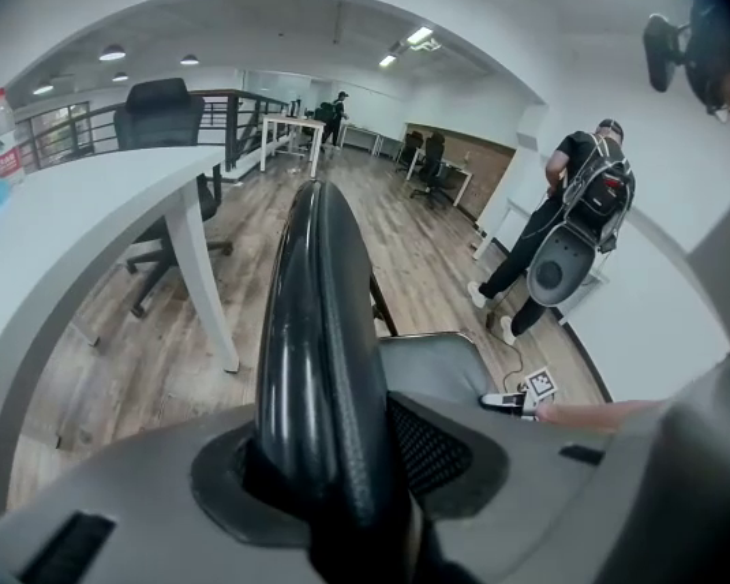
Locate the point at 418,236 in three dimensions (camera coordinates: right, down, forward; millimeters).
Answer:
(576, -594, 2164)

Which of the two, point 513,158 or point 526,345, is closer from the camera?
point 526,345

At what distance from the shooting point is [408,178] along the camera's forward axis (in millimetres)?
4508

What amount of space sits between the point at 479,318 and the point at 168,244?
205.3 centimetres

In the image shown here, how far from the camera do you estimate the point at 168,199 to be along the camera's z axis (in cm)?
23.5

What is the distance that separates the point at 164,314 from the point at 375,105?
708.8 cm

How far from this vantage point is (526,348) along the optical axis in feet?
4.58

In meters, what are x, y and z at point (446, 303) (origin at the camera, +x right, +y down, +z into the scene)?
(0.599, 0.084, 1.466)

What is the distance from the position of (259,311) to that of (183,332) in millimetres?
383

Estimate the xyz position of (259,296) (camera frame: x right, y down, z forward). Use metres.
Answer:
(-0.559, 0.025, 1.015)

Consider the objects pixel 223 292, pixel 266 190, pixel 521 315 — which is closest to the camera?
pixel 223 292

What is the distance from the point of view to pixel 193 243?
0.32 m

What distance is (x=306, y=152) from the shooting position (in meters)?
3.86

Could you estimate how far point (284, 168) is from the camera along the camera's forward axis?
2743mm

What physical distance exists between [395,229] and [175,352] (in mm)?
2044

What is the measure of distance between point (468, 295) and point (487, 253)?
4.298 feet

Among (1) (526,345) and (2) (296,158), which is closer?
(1) (526,345)

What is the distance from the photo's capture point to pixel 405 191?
3.53 m

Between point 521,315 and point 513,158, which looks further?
point 513,158

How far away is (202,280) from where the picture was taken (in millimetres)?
378

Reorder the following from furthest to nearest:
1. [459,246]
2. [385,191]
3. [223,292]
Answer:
[385,191], [459,246], [223,292]

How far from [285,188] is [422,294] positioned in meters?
1.92

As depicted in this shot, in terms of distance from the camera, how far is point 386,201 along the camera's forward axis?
2.76 metres
